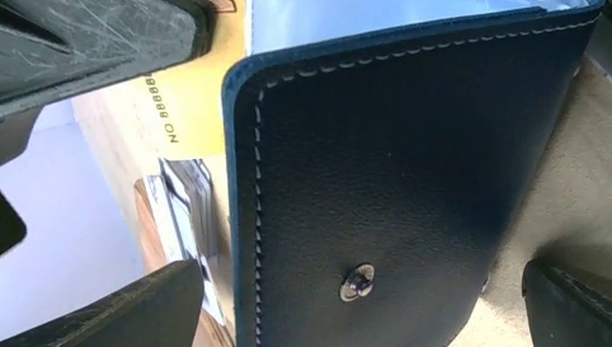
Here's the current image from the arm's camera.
(1) Could you estimate how far the surface at (x=577, y=158) is from the camera (cm)? A rough figure will do.
Solution: About 12 centimetres.
(2) If you measured straight from the surface at (x=577, y=158) to the surface at (x=183, y=190) with a ruler, what would you get (cm)? A rough figure will do.
Solution: About 30 centimetres.
(3) Estimate how far from the lens the surface at (x=71, y=66) is. (in cm) A rough figure will do.
Solution: About 14 centimetres.
(4) Pick the farther one: the surface at (x=29, y=59) or the surface at (x=353, y=127).
Solution: The surface at (x=29, y=59).
(5) What's the z-distance of the surface at (x=457, y=71) from the camera (cm)? A rough figure will do.
Solution: About 8 centimetres.
(6) how far is it the surface at (x=457, y=71) to the surface at (x=259, y=109)
(in cm) A rough figure will do.
Solution: About 3 centimetres.
(7) does the surface at (x=183, y=190) sit further than 20 centimetres away from the lens
Write 1 for yes and 0 for no.
Solution: 1
